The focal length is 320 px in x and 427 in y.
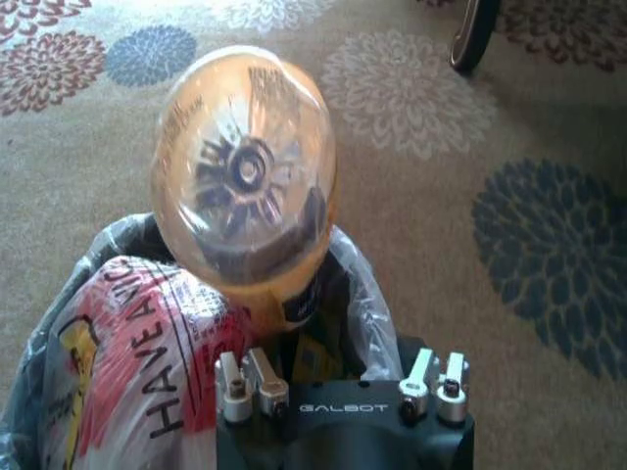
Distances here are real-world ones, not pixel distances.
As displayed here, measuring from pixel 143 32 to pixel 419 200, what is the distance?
884 millimetres

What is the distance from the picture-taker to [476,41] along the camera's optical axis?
787 mm

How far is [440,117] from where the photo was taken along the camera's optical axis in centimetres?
75.9

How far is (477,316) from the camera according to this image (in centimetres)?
51.5

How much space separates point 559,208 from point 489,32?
1.205 feet

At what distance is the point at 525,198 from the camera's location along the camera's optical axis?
0.64m

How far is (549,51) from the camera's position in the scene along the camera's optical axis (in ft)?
3.00

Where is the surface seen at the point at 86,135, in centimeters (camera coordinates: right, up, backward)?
(-52.0, 17.9, -71.2)

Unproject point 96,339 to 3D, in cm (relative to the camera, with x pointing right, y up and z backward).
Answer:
(-11.7, -3.9, -16.7)

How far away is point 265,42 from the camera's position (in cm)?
92.2

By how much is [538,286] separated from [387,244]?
259mm

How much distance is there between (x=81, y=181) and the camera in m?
0.64

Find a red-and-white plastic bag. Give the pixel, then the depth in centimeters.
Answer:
[128,357], 15.4 centimeters

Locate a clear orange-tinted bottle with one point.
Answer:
[246, 176]

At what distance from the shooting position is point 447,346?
0.49 meters

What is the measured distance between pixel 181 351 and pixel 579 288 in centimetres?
64.1

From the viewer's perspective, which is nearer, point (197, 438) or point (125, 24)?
point (197, 438)

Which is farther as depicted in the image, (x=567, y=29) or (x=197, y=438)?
(x=567, y=29)

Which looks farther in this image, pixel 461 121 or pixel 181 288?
pixel 461 121

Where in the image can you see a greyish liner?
(362,290)
